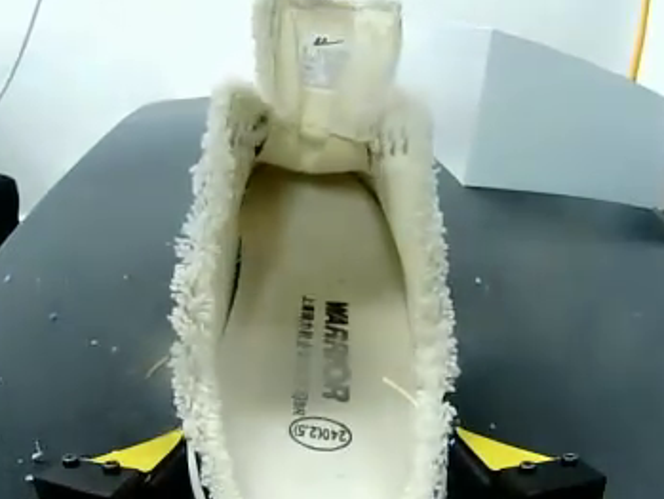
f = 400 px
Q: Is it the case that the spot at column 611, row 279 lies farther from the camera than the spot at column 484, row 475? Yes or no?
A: yes
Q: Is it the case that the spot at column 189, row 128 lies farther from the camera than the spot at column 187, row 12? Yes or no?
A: no
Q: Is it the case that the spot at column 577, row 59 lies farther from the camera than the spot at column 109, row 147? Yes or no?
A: no
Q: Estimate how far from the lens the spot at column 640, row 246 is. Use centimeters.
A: 28.6
